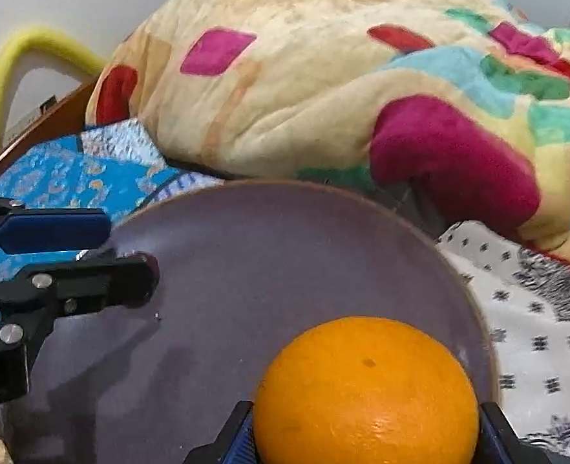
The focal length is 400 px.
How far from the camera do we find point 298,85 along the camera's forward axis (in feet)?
1.338

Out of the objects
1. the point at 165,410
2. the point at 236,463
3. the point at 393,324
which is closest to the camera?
the point at 236,463

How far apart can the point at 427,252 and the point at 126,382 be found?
0.453 feet

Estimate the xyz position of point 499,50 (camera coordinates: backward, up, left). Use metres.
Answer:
(-0.550, 0.322, -0.330)

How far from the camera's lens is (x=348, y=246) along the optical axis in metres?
0.177

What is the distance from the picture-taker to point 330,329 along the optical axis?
0.335ft

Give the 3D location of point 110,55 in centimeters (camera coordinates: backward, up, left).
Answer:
(-124.8, 65.0, 64.6)

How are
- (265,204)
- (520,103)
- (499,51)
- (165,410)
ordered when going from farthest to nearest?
(499,51)
(520,103)
(265,204)
(165,410)

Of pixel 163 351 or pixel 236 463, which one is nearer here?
pixel 236 463

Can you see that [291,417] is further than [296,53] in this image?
No

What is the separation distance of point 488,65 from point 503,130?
168 millimetres

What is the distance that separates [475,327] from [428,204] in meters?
0.207

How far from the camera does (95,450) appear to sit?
0.128 meters

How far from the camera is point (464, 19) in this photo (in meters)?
0.582

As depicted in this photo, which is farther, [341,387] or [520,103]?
[520,103]

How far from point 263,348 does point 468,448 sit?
0.298 ft

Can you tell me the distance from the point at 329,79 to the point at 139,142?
0.215 metres

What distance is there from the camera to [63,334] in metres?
0.159

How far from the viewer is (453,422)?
0.079 meters

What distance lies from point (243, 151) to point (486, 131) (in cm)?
22.9

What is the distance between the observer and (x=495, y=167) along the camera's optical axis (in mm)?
283

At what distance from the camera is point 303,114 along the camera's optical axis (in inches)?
14.69

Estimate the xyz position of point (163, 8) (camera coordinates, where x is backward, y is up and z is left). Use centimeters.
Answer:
(-59.3, 38.9, 22.4)
